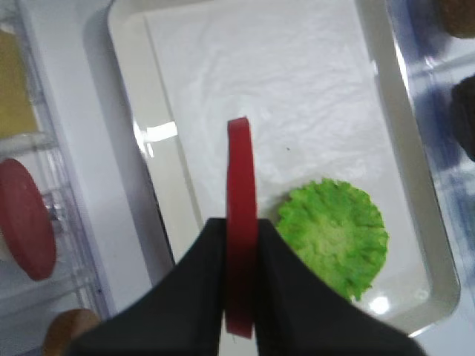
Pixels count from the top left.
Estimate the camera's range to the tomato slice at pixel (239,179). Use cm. Somewhere near 10.9cm.
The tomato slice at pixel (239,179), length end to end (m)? Best guess, 0.070m.
